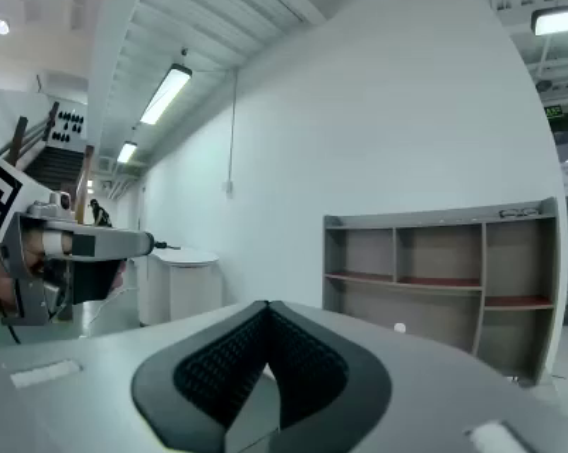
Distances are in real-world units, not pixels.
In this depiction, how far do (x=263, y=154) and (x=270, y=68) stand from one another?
2.520 feet

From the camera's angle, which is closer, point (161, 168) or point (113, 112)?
point (113, 112)

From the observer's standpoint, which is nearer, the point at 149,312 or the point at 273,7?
the point at 273,7

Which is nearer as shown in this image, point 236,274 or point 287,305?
point 287,305

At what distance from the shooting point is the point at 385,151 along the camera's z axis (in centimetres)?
88.6

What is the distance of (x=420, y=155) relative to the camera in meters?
0.781

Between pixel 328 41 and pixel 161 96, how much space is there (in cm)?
163.7

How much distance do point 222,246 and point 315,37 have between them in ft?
5.854

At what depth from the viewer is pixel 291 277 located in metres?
1.252

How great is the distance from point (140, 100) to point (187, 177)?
129.9cm

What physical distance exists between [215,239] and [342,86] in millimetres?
1562

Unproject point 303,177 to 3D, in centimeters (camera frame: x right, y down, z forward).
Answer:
(11.3, -28.7, 121.2)

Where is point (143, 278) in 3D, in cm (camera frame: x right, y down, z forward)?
(-126.1, 50.3, 170.7)

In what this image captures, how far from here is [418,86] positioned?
2.464ft

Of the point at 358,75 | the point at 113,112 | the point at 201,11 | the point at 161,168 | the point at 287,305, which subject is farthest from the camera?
the point at 161,168

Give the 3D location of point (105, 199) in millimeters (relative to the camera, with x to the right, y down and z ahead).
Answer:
(-5248, -660, 5069)

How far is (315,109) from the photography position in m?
1.150

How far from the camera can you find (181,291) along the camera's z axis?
1347 millimetres

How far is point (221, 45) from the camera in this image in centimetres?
150.6

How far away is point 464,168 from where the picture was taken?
0.666 metres

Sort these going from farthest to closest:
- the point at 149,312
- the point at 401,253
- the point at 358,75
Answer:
the point at 149,312 → the point at 358,75 → the point at 401,253

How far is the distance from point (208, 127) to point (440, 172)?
2.220 meters

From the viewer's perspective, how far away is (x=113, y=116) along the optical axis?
245.7 centimetres
